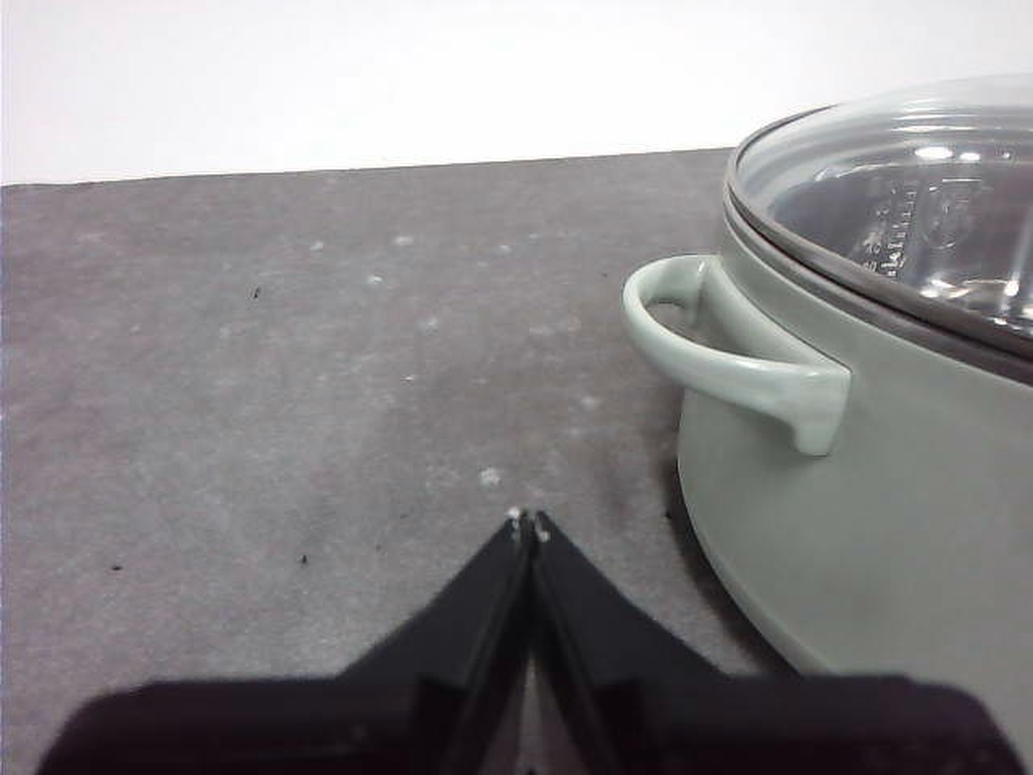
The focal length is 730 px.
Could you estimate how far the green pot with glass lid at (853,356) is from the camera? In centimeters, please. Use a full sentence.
The green pot with glass lid at (853,356) has a depth from the camera of 16.9 centimeters.

